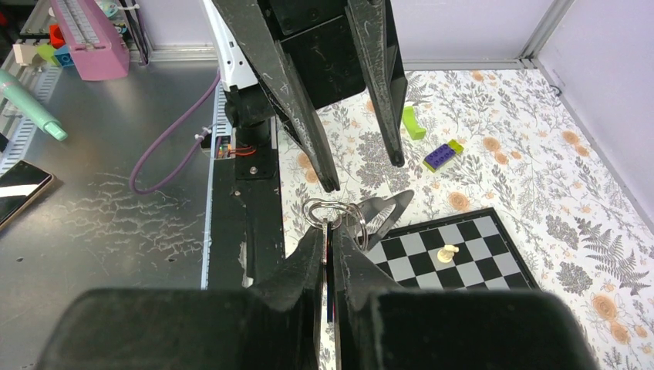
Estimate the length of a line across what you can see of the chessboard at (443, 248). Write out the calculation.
True size ≈ 25.3 cm
Edges: (371, 250), (515, 248)
Apparent size = sqrt((515 - 371)^2 + (250 - 248)^2) = 144 px
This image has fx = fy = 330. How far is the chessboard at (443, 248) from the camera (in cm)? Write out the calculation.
Distance from the camera = focal length * true size / apparent size = 330 * 25.3 / 144 = 58.0 cm
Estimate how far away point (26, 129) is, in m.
0.641
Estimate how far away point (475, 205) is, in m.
0.634
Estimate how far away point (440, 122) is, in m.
0.743
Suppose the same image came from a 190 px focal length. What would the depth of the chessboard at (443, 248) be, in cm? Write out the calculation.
Distance from the camera = focal length * true size / apparent size = 190 * 25.3 / 144 = 33.4 cm
